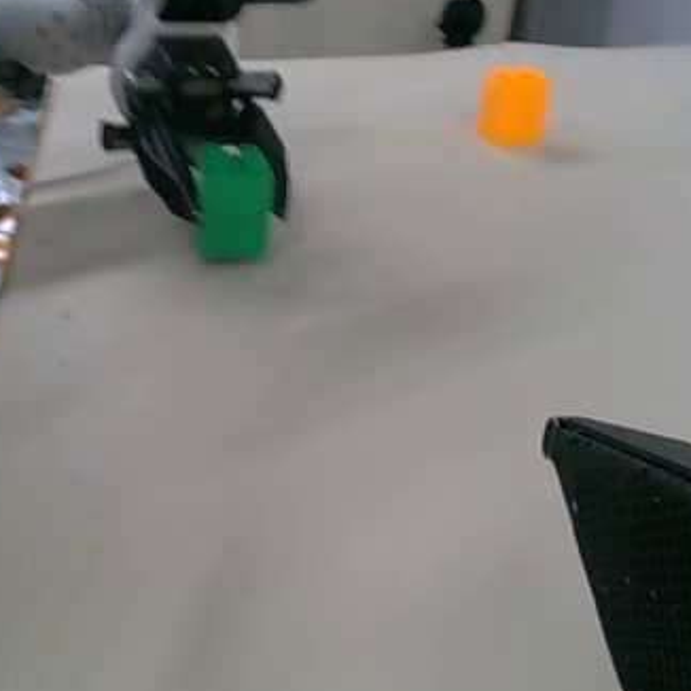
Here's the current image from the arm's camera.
A gripper closing on the orange-yellow cube at <516, 104> needs an opening of about 4.3 cm.
A gripper closing on the green cube at <234, 200> needs an opening of about 3.1 cm.
Of the green cube at <234, 200> and the orange-yellow cube at <516, 104>, the more distant from the viewpoint is the orange-yellow cube.
